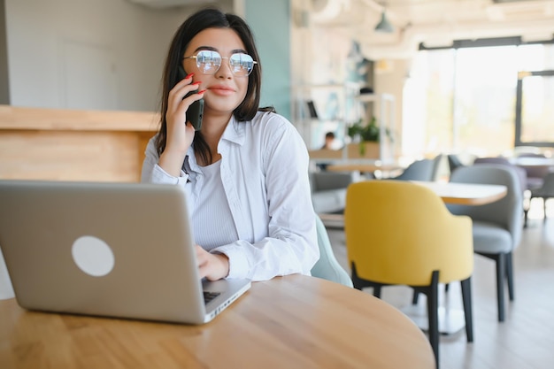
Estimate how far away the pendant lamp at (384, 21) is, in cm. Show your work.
Edge pixels: (384, 10), (384, 32)
True span ≈ 29.9 cm
Apparent span = 32 - 10 = 22 px
Focal length ≈ 550 px
Distance = focal length · true span / apparent span = 550 · 29.9 / 22 = 747.5 cm
